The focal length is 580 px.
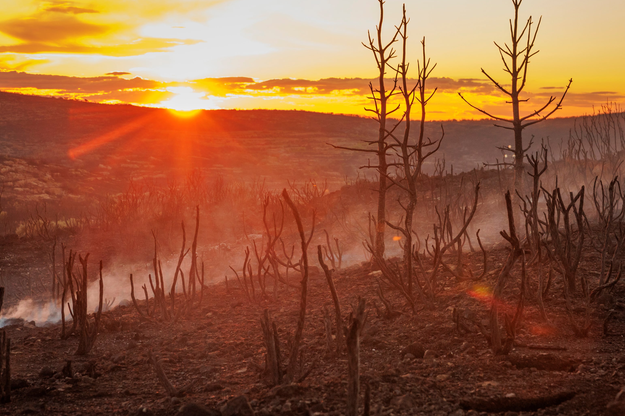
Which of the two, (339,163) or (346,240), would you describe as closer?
(346,240)

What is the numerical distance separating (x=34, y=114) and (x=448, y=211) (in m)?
70.8

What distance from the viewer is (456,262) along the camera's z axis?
9.74 meters

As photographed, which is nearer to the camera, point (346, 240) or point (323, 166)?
point (346, 240)

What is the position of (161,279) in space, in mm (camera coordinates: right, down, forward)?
(-2328, 1098, 9093)

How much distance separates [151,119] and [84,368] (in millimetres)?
75985

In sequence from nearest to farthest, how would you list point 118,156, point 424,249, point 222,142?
point 424,249, point 118,156, point 222,142

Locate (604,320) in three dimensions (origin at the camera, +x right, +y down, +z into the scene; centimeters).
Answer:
(268, 103, 530)

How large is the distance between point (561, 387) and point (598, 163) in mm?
22664

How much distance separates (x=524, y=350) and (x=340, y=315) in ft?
5.52

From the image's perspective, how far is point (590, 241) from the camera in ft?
30.4

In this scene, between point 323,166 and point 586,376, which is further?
point 323,166

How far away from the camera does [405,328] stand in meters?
6.24

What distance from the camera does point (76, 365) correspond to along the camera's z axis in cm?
661

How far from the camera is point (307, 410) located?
2.65 m

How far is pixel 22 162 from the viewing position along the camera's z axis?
42.8 metres

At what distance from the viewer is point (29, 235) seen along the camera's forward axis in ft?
57.5

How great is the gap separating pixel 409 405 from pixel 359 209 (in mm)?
14639

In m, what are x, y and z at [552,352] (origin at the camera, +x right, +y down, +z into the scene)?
(1.96, 1.18, 4.73)

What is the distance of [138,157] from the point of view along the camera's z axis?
5719cm

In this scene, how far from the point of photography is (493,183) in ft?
65.1

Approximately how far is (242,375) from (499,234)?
11614 millimetres

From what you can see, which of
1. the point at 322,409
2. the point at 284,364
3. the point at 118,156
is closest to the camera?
the point at 322,409
